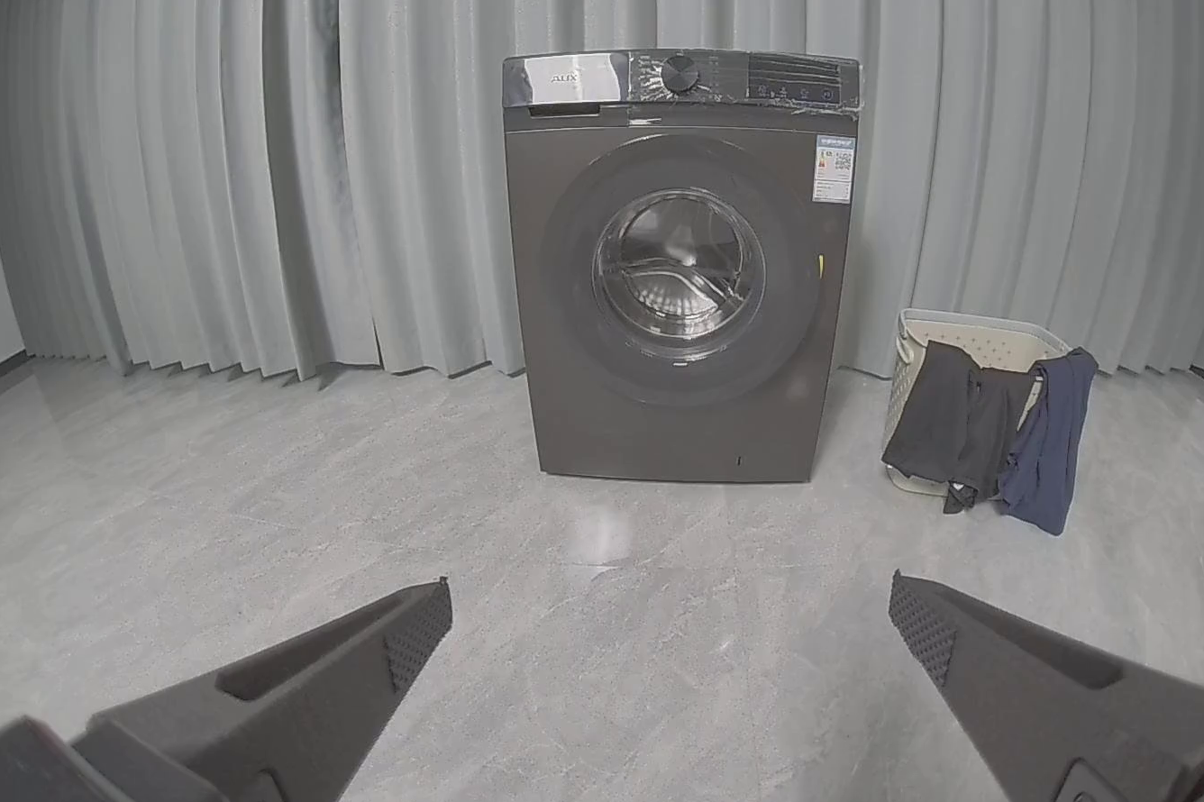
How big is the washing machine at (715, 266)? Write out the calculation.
Real size ≈ 57.7 cm
Endpoints: (515, 266), (843, 266)
Size in pixels = 843 − 515 = 328 px
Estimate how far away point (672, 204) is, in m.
0.756
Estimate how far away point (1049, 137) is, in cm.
113.8
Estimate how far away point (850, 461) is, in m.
1.056
